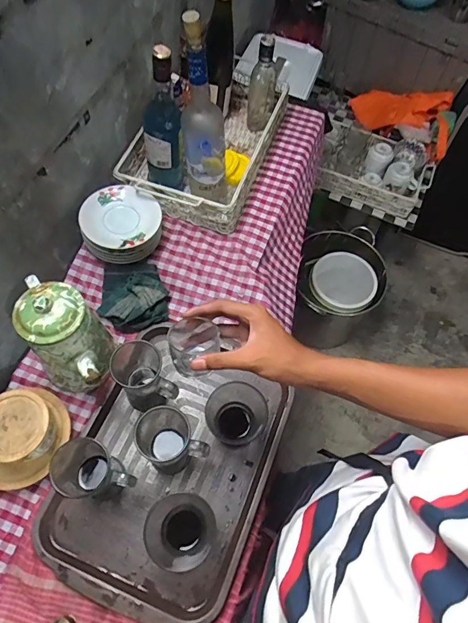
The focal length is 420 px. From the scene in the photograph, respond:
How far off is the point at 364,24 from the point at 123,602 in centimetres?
169.7

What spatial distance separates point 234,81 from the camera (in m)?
1.03

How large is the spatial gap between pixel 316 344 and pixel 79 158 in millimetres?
1132

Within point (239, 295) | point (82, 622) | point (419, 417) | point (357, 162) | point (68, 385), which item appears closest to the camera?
point (419, 417)

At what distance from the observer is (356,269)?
1.41 m

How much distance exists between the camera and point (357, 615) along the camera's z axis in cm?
30.2

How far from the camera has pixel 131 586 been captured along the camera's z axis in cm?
59.6

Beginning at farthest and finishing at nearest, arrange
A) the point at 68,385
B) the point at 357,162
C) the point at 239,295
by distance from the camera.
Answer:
1. the point at 357,162
2. the point at 239,295
3. the point at 68,385

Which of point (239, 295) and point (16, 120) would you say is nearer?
point (16, 120)

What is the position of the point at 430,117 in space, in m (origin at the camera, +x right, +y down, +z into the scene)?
(0.683, -0.675, 1.445)

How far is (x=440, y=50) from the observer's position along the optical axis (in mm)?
1308

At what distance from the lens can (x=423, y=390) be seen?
16.03 inches

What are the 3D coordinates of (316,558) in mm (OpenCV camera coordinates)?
(82, 246, 413)

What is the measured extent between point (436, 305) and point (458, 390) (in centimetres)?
147.8

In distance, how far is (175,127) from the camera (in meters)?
0.75

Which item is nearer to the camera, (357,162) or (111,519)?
(111,519)

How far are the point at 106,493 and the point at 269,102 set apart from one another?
0.89 meters

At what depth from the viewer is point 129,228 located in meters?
0.78

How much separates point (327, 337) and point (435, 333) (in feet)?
1.49

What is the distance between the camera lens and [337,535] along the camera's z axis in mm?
402

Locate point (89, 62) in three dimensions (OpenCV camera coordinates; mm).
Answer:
(-239, -414, 688)

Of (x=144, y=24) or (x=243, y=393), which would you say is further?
(x=144, y=24)

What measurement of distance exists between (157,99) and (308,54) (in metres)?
0.88
